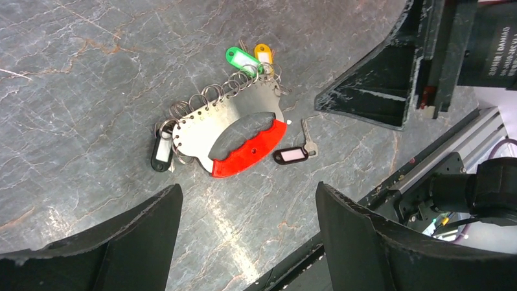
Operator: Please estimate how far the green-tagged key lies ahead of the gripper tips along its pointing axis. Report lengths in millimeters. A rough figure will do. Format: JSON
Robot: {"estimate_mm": 226}
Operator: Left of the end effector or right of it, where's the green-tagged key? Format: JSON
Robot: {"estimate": "left"}
